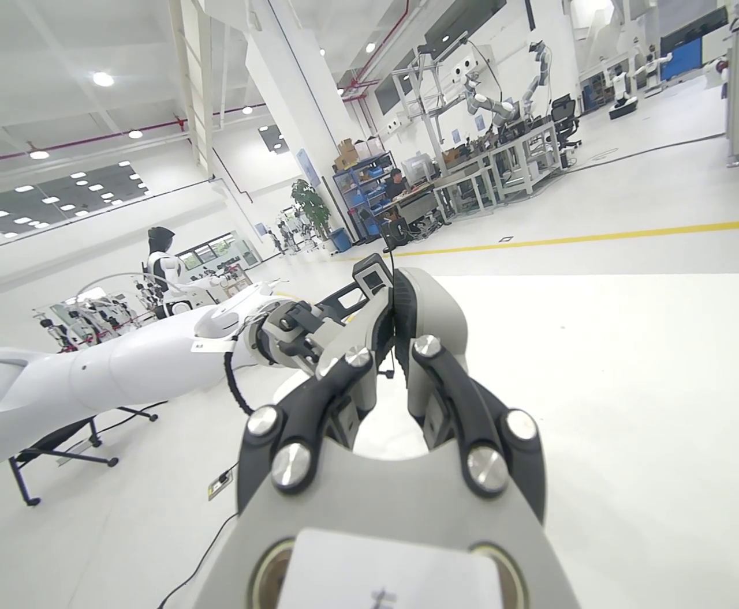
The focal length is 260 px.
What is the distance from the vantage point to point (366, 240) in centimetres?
565.0

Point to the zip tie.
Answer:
(392, 263)

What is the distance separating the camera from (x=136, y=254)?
6013 mm

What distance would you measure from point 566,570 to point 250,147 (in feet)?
28.935

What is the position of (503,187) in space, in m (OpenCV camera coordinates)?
(1.677, -1.462, 3.852)

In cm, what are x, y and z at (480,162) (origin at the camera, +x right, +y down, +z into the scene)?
(134.1, -184.7, 386.0)

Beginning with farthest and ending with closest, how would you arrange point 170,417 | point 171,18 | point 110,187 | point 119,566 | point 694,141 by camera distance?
point 110,187 > point 171,18 > point 694,141 > point 170,417 > point 119,566

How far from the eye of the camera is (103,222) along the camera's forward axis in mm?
5703

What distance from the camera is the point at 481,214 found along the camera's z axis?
3.859 meters

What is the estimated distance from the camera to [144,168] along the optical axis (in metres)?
6.228

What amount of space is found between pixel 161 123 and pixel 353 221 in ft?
18.841

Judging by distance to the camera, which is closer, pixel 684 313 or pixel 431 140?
pixel 684 313

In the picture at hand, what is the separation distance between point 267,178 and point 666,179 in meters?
8.088

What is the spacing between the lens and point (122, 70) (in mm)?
5090

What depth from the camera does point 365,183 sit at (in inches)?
208.29

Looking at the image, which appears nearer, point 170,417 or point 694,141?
point 170,417

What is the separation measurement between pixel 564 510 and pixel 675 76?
922.0cm

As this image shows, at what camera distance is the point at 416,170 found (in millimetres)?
4310
